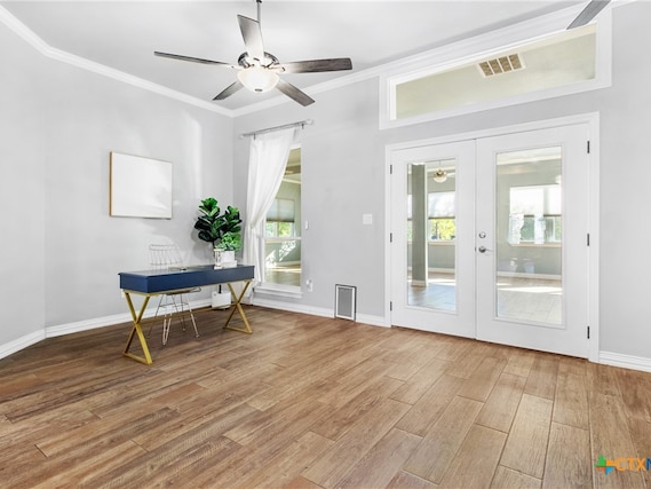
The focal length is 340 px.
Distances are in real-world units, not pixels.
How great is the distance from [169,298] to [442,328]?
351 centimetres

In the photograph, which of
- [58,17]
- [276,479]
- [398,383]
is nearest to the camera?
[276,479]

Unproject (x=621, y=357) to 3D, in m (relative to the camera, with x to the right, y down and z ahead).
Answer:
(2.42, 0.93, 2.80)

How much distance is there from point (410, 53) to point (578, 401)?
3.49 m

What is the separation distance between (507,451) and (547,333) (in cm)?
179

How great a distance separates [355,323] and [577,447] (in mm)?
2603

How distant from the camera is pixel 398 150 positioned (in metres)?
3.94

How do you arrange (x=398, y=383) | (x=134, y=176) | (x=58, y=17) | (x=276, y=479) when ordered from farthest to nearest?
(x=134, y=176) → (x=58, y=17) → (x=398, y=383) → (x=276, y=479)

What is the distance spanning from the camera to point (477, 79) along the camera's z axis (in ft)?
11.8

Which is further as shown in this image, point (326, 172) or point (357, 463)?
point (326, 172)

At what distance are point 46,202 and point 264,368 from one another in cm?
294

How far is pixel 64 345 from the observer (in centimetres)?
339

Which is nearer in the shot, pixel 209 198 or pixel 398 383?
pixel 398 383

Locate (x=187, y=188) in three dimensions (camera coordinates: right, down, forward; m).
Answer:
(-1.97, -0.80, 4.90)

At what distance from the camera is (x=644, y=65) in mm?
2703

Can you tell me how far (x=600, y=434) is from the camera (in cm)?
186

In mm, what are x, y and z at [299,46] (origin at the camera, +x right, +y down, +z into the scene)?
(-272, -2046, 3549)

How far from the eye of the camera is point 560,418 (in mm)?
2027

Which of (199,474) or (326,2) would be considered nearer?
(199,474)

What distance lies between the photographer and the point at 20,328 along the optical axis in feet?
10.7

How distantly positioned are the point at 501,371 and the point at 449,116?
2.51 metres

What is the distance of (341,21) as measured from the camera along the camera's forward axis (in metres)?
3.13

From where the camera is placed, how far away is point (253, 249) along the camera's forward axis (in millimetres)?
5142
